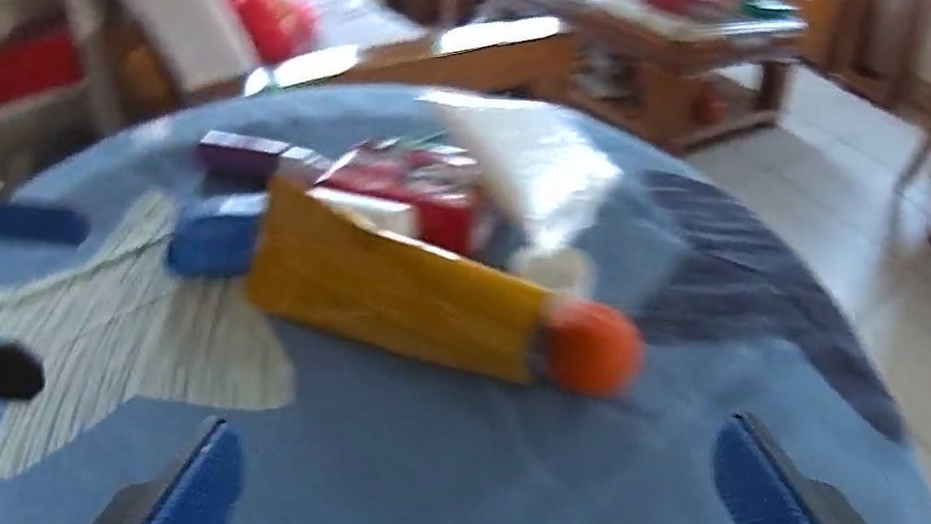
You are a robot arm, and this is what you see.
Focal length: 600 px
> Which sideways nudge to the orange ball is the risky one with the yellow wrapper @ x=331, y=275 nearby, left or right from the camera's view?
left
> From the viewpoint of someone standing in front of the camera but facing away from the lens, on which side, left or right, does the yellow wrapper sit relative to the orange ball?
left
